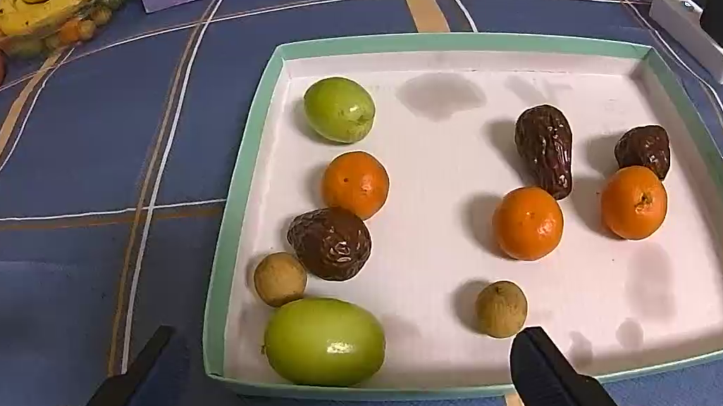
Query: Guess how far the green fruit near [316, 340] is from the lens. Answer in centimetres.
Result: 16cm
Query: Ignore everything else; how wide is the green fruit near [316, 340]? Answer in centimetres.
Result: 5cm
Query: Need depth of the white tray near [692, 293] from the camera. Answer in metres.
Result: 0.18m
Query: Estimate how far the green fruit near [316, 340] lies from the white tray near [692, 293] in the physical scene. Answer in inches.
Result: 8in
